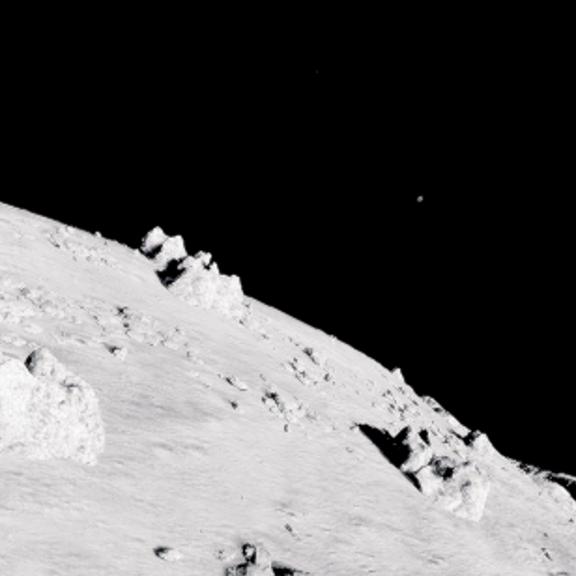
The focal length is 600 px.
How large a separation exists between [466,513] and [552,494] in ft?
144

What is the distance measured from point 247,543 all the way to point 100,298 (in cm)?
2004

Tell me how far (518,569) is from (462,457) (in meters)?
22.4

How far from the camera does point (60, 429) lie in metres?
16.9

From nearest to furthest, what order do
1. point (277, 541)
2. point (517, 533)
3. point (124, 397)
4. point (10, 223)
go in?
point (277, 541), point (124, 397), point (517, 533), point (10, 223)

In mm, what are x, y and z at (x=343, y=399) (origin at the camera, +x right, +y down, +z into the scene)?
(4040, 8244, 42144)

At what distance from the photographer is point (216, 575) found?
50.1ft

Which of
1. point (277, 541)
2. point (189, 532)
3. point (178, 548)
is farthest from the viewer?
point (277, 541)

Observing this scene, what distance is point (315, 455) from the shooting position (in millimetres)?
28459

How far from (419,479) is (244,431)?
1162 centimetres

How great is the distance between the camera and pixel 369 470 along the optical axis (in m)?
30.5

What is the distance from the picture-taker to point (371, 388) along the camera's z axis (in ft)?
173

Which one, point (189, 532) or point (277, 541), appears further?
point (277, 541)

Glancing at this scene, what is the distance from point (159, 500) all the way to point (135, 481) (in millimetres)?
997

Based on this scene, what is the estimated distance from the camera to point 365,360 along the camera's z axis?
70.3 m

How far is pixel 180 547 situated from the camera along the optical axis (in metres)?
15.7

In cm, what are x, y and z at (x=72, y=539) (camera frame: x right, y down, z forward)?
(-509, 604, 1390)

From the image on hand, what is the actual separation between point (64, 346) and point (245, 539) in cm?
1244

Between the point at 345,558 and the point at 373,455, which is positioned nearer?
the point at 345,558

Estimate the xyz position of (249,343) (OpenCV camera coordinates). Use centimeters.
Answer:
(-257, 413, 4168)

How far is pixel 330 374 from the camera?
45.2m

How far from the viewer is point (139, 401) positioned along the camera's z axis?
2402cm

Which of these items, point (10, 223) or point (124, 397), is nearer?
point (124, 397)
